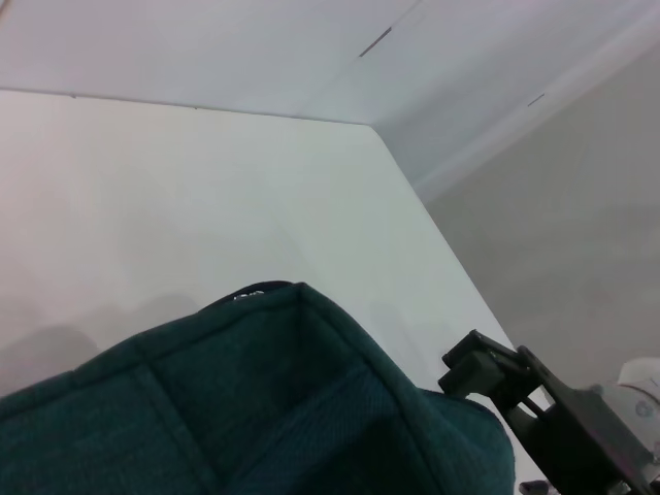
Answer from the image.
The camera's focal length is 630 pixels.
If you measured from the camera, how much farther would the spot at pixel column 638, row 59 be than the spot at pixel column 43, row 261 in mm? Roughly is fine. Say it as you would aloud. Nine hundred thirty-eight millimetres
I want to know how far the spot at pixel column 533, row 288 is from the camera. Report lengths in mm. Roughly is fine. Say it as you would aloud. One thousand five hundred seven millimetres
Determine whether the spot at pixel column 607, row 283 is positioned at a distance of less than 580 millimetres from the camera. No
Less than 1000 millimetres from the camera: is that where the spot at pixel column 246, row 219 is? Yes
